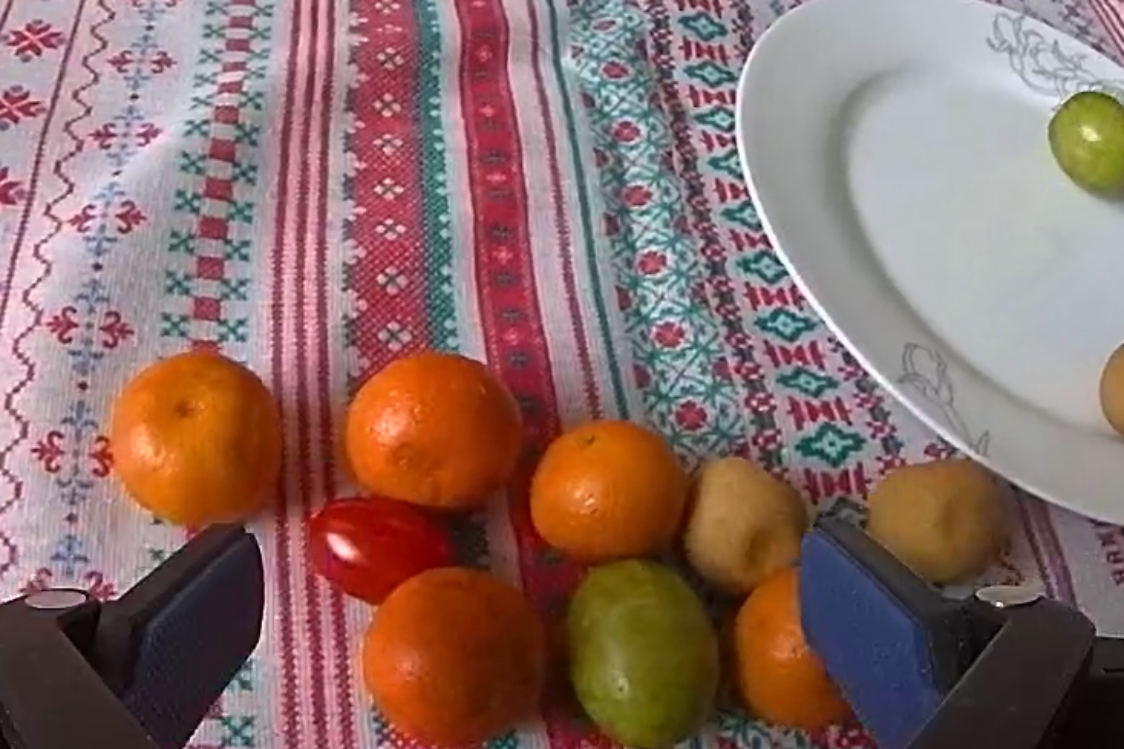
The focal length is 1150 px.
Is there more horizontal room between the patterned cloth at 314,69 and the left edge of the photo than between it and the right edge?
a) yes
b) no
b) no
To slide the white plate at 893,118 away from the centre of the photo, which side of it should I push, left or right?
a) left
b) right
a) left
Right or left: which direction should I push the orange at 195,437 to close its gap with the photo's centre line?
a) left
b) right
b) right
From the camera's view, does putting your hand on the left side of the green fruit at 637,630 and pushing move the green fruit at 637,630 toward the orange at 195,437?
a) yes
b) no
b) no
